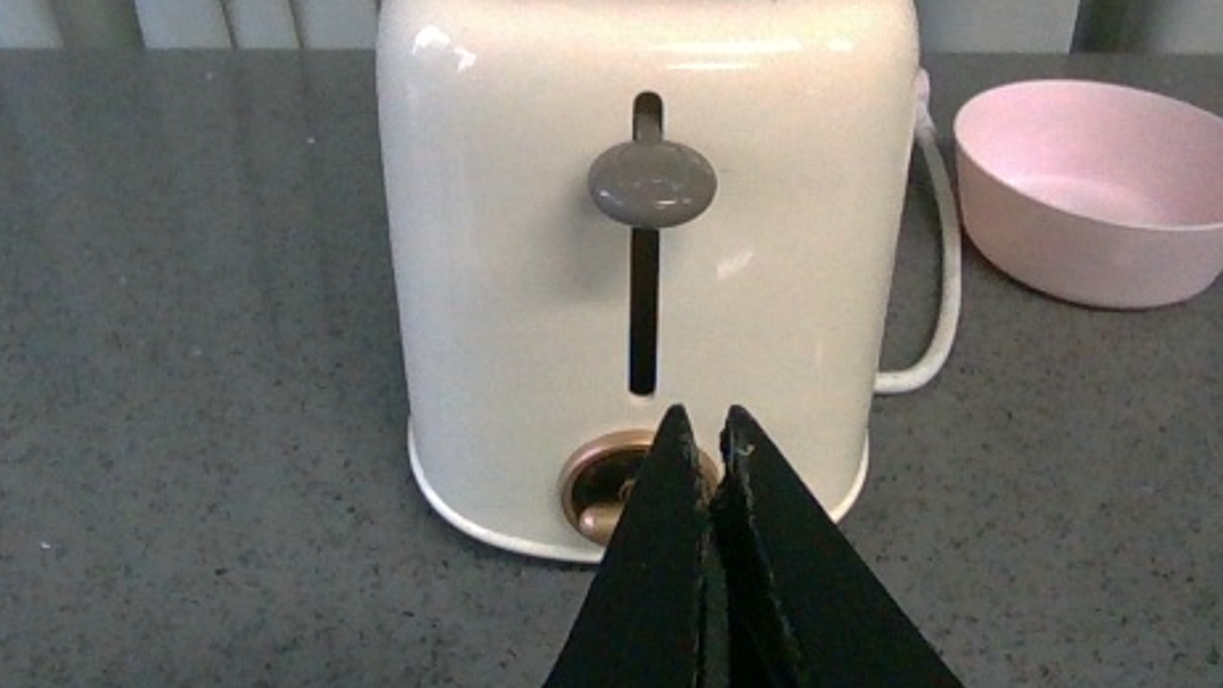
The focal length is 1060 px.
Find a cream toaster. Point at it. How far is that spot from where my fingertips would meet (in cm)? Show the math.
Where the fingertips would meet: pixel (682, 423), depth ~ 10.2 cm
Cream toaster: pixel (647, 138), depth ~ 21.1 cm
Ahead = object depth - fingertip depth = 21.1 - 10.2 = 10.9 cm
Right of the fingertips ~ 0.3 cm
Down from the fingertips ~ -3.4 cm
Total distance = sqrt(ahead**2 + right**2 + down**2) = sqrt(10.9**2 + 0.3**2 + (-3.4)**2) = 11.4 cm
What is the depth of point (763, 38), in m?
0.218
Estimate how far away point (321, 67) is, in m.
0.603
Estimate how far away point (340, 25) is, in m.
0.620
